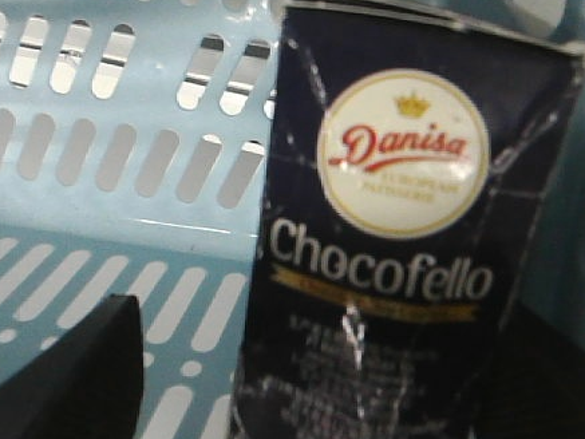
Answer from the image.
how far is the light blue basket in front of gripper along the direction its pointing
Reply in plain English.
About 6.2 in, forward only.
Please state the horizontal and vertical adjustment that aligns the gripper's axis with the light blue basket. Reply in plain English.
Move the gripper 3.4 in left and 1.2 in up.
